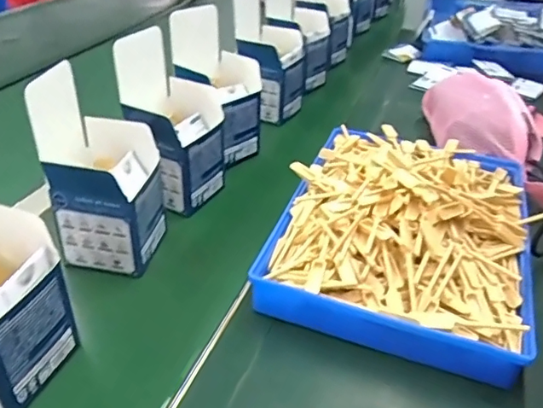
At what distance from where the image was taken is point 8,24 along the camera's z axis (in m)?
1.057

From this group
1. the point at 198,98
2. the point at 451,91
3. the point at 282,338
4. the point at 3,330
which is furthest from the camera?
the point at 451,91

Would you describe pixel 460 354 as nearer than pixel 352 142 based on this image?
Yes

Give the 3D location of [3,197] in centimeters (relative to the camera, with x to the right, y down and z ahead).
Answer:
(-32.7, -0.8, 63.9)

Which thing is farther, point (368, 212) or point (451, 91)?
point (451, 91)

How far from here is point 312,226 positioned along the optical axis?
0.512 metres

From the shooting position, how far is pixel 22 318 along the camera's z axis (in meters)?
0.365

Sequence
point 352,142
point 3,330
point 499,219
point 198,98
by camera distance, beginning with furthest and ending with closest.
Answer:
point 352,142 → point 198,98 → point 499,219 → point 3,330

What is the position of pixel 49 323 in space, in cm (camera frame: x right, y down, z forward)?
(-16.6, 8.9, 39.0)

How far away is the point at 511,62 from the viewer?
3.193 feet

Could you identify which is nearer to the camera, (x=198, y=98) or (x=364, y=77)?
(x=198, y=98)

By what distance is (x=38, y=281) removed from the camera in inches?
14.98

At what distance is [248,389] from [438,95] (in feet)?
1.792

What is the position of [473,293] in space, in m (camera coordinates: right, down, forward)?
(0.172, 0.076, 0.453)

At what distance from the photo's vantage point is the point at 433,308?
17.13 inches

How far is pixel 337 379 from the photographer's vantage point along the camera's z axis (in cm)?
42.2

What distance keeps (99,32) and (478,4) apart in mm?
899

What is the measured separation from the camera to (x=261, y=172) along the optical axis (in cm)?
72.6

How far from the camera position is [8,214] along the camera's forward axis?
38.2 centimetres

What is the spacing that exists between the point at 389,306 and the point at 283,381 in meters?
0.109

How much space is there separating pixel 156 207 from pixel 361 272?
0.216 metres

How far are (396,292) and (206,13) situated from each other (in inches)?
16.63

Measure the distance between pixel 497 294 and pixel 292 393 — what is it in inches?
7.69
